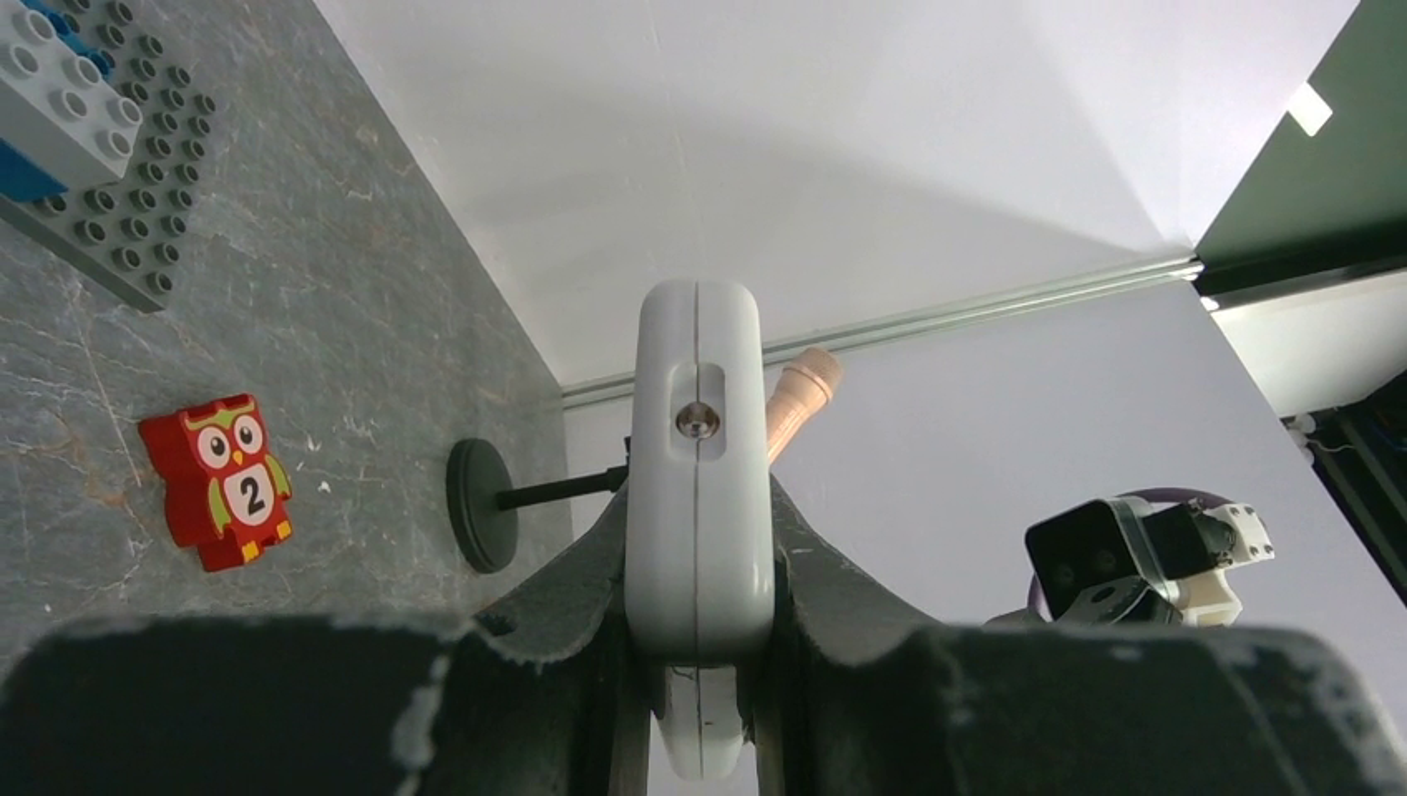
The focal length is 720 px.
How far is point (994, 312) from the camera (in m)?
1.030
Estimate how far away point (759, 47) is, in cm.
63.8
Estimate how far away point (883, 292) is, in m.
0.978
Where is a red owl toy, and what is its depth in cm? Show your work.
Position in the image: (226, 481)
Edges: (198, 406), (247, 563)
Size in the image = √((247 − 198)² + (563 − 406)²) = 164 px
True size ≈ 6.9 cm
Depth = focal length × true size / size in the image = 720 × 6.9 / 164 = 30.3 cm
